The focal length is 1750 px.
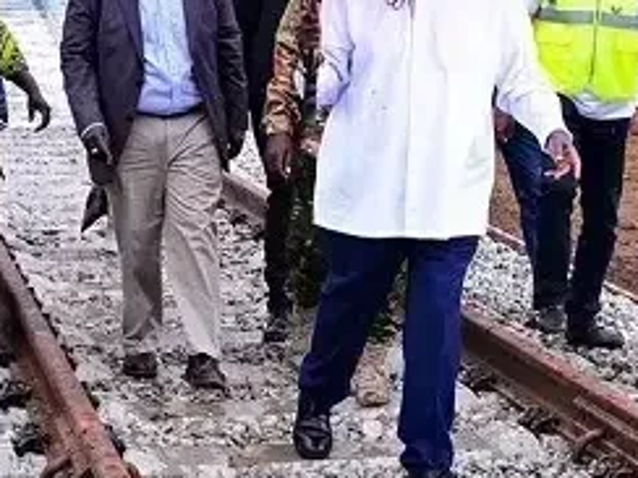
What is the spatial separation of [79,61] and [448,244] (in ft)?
6.08

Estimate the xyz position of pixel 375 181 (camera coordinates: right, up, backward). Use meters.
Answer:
(0.17, 0.17, -5.29)

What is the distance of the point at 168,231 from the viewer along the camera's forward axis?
656 cm

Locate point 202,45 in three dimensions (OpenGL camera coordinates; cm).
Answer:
(-43, 71, -644)

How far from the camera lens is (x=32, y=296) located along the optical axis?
24.6ft

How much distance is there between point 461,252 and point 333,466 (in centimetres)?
84

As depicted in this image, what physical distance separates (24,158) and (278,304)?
6.23 metres

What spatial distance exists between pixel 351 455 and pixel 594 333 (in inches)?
71.8

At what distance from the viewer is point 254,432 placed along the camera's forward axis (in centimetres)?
600

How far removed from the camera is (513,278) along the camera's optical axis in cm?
873

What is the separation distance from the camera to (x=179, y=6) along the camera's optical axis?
640 cm

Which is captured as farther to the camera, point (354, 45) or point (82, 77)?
point (82, 77)

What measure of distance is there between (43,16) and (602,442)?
18225mm

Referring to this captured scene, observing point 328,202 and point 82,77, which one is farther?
point 82,77

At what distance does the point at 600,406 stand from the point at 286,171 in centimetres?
128

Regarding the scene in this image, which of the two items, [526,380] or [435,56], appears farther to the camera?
[526,380]

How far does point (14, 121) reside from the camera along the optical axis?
16002 mm

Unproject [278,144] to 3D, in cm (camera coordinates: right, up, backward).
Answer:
(-14, 32, -593)

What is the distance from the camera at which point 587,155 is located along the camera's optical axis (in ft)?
24.3

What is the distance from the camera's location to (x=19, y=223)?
1017 cm

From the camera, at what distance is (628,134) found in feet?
24.3
